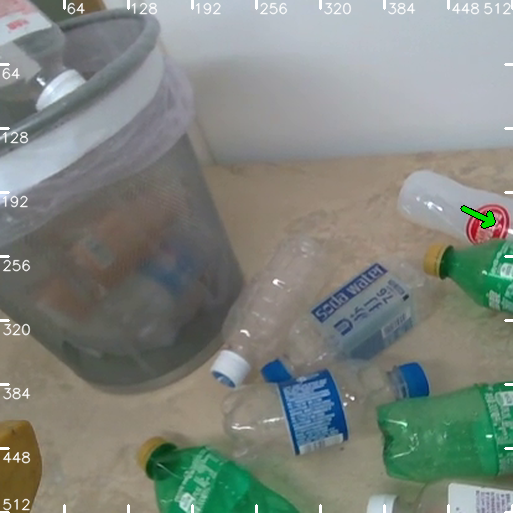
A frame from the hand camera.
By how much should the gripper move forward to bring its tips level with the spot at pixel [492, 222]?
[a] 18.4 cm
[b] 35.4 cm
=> [b]
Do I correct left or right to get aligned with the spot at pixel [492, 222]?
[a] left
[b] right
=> [b]
